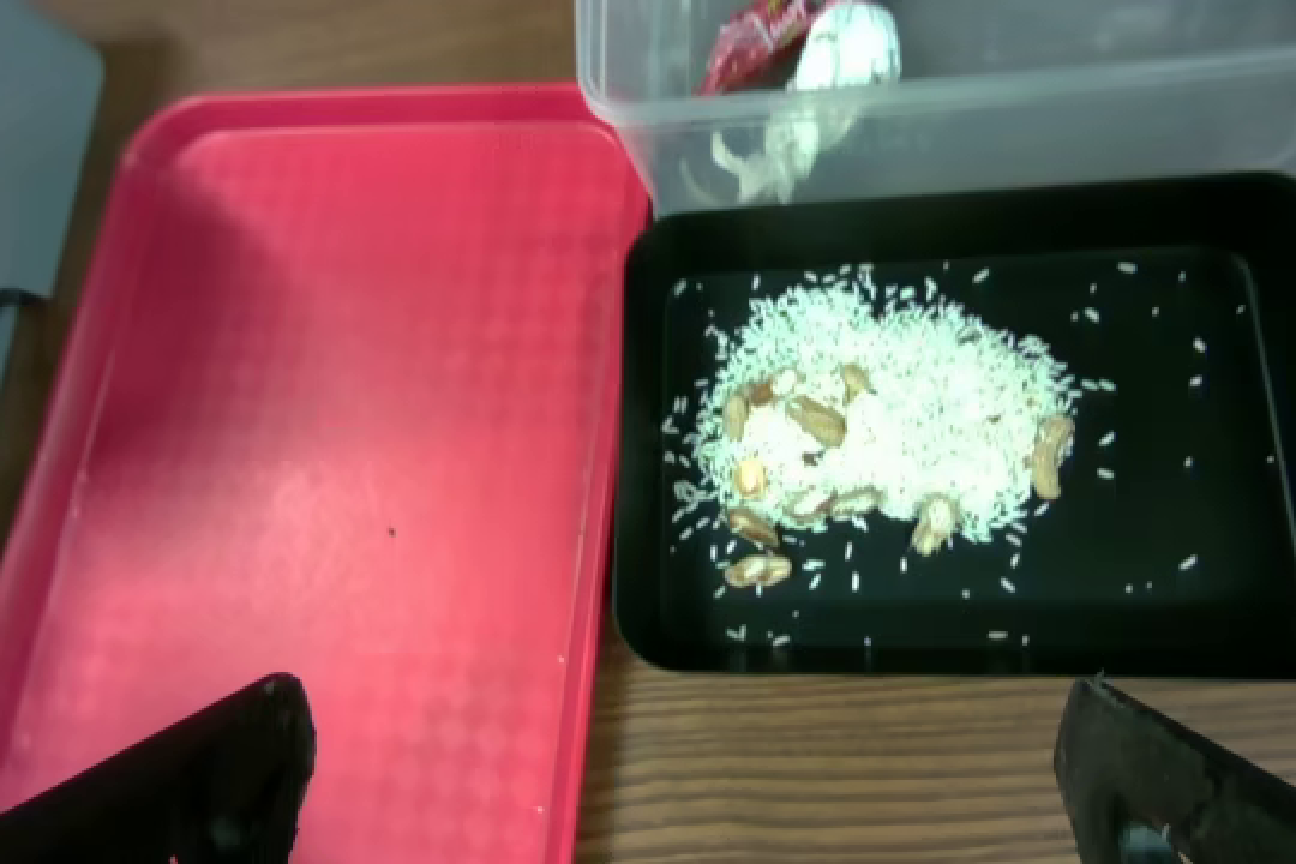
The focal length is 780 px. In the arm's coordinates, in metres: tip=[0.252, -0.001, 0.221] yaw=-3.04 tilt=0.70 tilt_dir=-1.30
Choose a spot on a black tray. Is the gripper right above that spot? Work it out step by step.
Black tray: at (1292, 608)
Spot straight below the gripper: (764, 660)
Gap right in the picture ≈ 0.199 m
Gap up in the picture ≈ 0.020 m
Picture right, in the arm's axes = (cos(yaw), sin(yaw)) = (cos(-3.04), sin(-3.04)) = (-0.995, -0.101)
Picture up, in the arm's axes = (-sin(yaw), cos(yaw)) = (0.101, -0.995)
Move = gap right × picture right + gap up × picture up = 0.199 × (-0.995, -0.101) + 0.020 × (0.101, -0.995) = (-0.196, -0.040) m
New position = tip + move = (0.252, -0.001) + (-0.196, -0.040) = (0.056, -0.041) m
Distance to move = √((-0.196)² + (-0.040)²) = 0.200 m
Lined up (within 0.02 m)? 0.200 ≥ 0.02, so no
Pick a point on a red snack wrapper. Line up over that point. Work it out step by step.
Red snack wrapper: at (757, 44)
Spot straight below the gripper: (764, 660)
Gap right in the picture ≈ 0.003 m
Gap up in the picture ≈ 0.280 m
Picture right, in the arm's axes = (cos(yaw), sin(yaw)) = (cos(-3.04), sin(-3.04)) = (-0.995, -0.101)
Picture up, in the arm's axes = (-sin(yaw), cos(yaw)) = (0.101, -0.995)
Move = gap right × picture right + gap up × picture up = 0.003 × (-0.995, -0.101) + 0.280 × (0.101, -0.995) = (0.025, -0.279) m
New position = tip + move = (0.252, -0.001) + (0.025, -0.279) = (0.277, -0.280) m
Distance to move = √(0.025² + (-0.279)²) = 0.280 m
Already lined up (within 0.02 m)? 0.280 ≥ 0.02, so no
